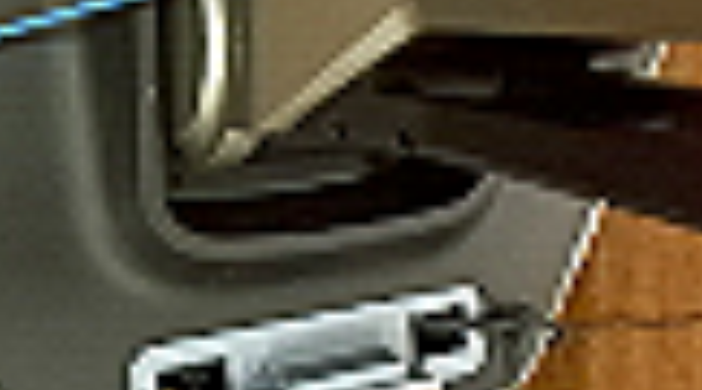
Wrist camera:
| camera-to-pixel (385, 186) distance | 47.9 cm |
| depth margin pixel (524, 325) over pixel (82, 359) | 13.1 cm |
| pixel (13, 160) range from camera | 36.3 cm |
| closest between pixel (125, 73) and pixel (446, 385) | pixel (125, 73) |
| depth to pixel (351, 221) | 44.0 cm |
